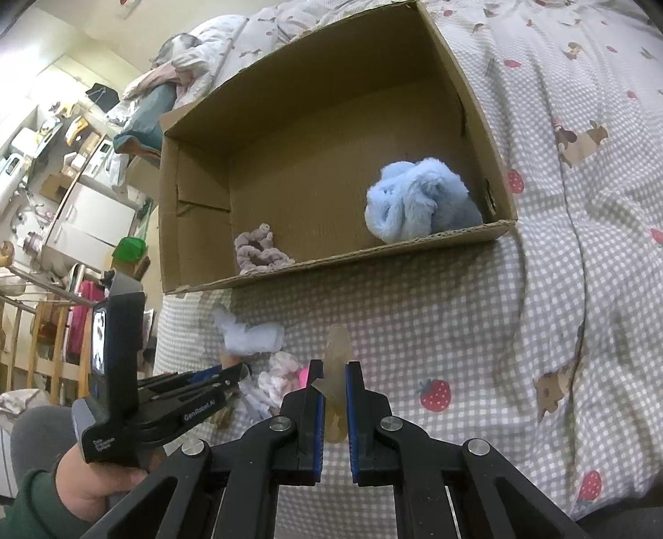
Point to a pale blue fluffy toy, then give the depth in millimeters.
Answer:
(420,202), 135 millimeters

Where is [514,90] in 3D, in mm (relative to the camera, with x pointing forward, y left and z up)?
(205, -190, 199)

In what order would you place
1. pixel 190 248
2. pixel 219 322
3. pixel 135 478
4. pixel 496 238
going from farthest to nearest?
1. pixel 190 248
2. pixel 219 322
3. pixel 496 238
4. pixel 135 478

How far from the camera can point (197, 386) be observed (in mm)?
191

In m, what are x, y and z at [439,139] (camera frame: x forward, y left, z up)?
(0.219, -0.095, 0.119)

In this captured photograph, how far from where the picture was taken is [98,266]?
1829 millimetres

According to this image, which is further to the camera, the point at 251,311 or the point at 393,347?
the point at 251,311

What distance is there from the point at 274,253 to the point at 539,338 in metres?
0.240

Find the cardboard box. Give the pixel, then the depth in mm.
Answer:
(338, 120), 265 mm

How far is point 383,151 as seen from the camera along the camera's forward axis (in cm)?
24.3

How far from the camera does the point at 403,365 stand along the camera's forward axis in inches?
7.28

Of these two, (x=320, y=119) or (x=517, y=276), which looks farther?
(x=320, y=119)

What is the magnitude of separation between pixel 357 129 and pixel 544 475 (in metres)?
0.327

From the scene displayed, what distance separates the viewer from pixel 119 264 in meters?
1.701

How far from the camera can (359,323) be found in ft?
0.684

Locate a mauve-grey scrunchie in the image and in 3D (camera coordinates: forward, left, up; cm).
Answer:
(258, 252), at (28.5, 7.6, 1.8)

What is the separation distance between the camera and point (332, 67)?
20.7cm

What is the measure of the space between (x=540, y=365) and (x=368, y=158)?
0.725ft

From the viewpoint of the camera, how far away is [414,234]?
15.3 centimetres

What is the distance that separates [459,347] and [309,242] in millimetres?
166
